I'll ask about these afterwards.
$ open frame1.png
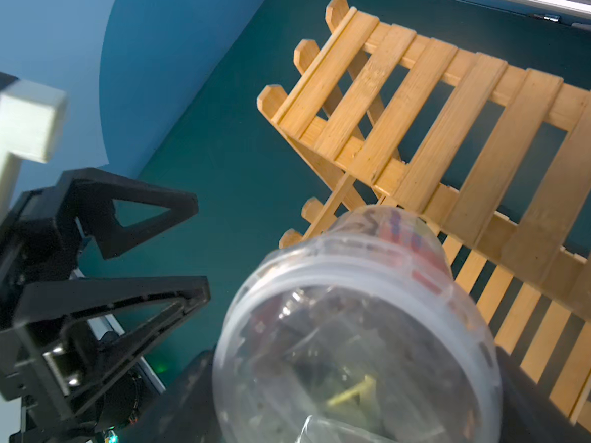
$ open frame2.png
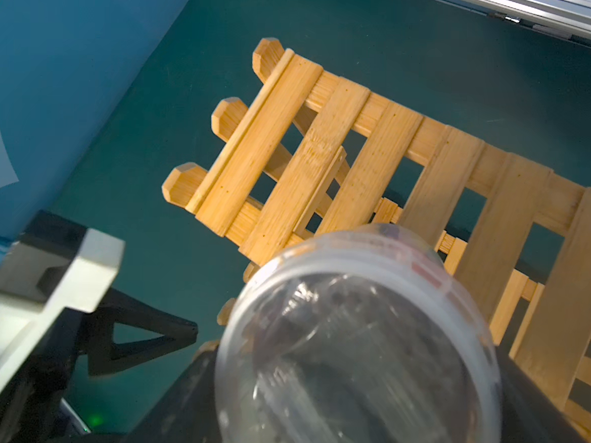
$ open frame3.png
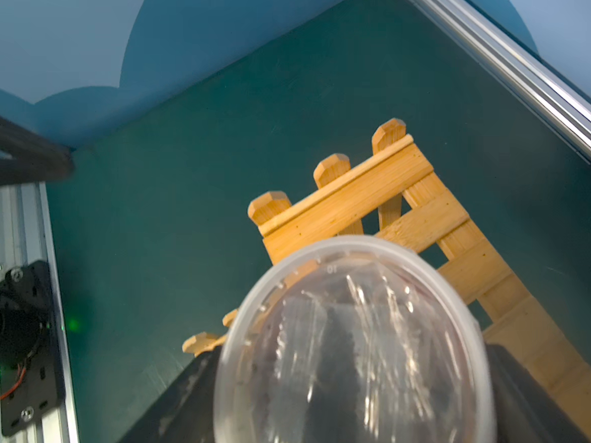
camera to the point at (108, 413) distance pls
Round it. ~48 centimeters
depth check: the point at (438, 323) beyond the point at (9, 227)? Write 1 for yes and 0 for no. 0
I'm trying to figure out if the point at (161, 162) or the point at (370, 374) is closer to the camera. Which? The point at (370, 374)
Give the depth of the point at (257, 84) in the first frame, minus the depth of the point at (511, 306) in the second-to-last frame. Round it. 29 centimeters
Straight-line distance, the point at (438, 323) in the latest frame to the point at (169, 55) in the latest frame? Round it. ~67 centimeters
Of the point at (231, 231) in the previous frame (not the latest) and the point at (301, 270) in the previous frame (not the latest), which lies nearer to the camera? The point at (301, 270) in the previous frame (not the latest)
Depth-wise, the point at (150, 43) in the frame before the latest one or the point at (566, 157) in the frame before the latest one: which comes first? The point at (566, 157) in the frame before the latest one
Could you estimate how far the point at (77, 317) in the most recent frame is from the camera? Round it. ~54 centimeters
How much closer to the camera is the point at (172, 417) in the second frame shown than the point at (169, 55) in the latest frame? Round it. 54 centimeters
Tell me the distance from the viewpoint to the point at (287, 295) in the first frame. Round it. ~8 centimeters
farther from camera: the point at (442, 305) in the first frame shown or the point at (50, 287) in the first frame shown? The point at (50, 287) in the first frame shown
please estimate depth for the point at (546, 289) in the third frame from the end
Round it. ~15 centimeters
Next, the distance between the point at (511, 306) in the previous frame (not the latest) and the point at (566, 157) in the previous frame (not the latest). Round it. ~18 centimeters
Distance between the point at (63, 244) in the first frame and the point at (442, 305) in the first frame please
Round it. ~22 centimeters
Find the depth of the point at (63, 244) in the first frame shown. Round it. ~22 centimeters
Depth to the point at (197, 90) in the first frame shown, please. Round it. ~74 centimeters
